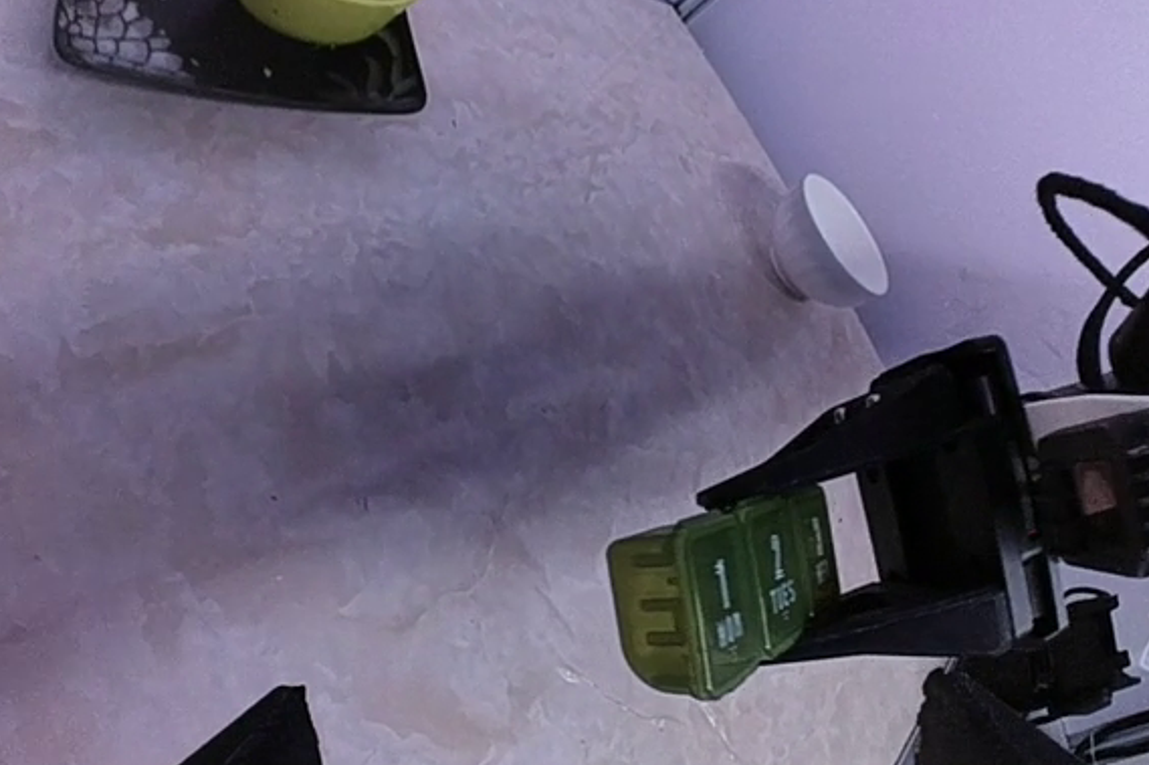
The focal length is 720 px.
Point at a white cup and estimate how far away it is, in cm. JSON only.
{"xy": [830, 263], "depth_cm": 52.8}
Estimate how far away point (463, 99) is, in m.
0.406
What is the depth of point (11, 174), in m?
0.201
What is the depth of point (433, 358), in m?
0.312
